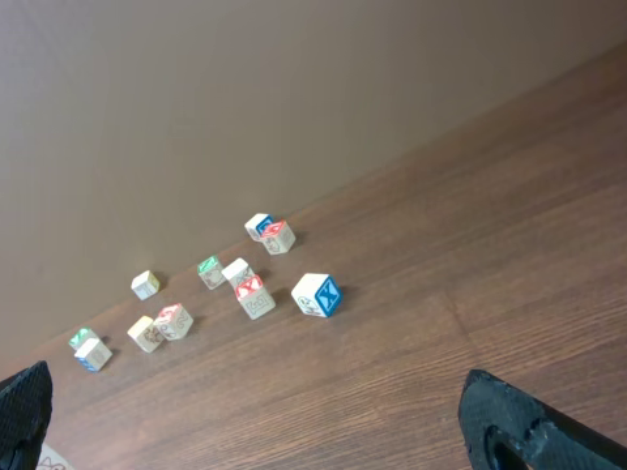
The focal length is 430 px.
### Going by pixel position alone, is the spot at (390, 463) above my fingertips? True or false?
false

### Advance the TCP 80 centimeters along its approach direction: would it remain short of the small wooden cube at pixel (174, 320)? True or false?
false

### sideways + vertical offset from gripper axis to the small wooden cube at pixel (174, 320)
left by 10.2 centimeters / down by 23.9 centimeters

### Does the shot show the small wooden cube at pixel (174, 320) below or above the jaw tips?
above

